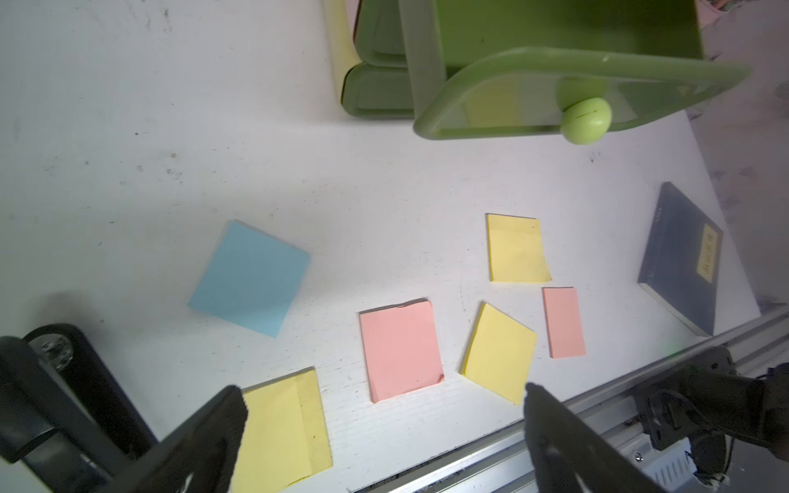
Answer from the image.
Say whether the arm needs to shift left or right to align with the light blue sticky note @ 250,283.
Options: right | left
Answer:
left
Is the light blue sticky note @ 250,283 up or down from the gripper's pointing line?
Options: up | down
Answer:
down
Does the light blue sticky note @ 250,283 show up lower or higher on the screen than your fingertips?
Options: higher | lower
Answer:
higher
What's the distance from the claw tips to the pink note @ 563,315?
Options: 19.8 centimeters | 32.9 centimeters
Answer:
32.9 centimeters
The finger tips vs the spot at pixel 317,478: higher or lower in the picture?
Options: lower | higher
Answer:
higher
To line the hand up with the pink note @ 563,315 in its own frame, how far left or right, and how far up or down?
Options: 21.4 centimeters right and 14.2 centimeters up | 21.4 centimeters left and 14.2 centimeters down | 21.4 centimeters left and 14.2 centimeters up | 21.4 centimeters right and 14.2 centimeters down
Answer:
21.4 centimeters right and 14.2 centimeters down
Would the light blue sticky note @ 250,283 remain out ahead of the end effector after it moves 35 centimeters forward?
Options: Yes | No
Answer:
No
